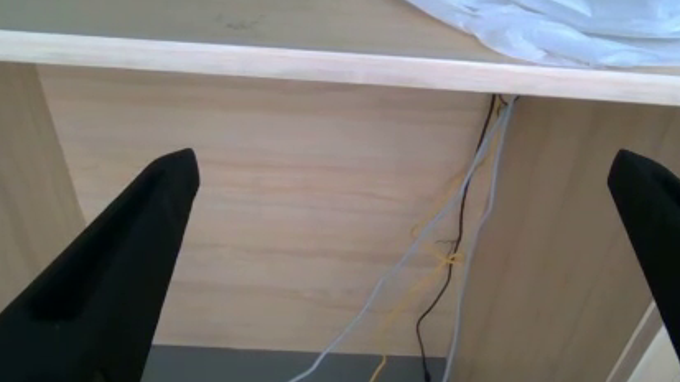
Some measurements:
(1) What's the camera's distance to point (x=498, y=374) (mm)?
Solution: Point (x=498, y=374) sits about 836 millimetres away.
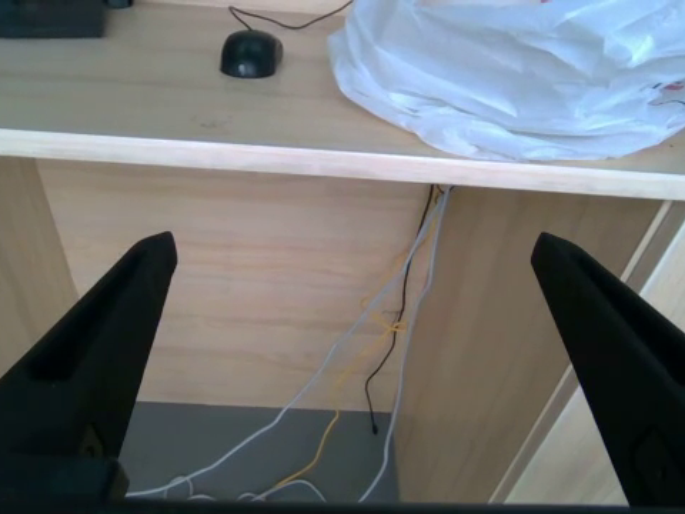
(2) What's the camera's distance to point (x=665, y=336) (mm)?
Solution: Point (x=665, y=336) sits about 94 millimetres away.
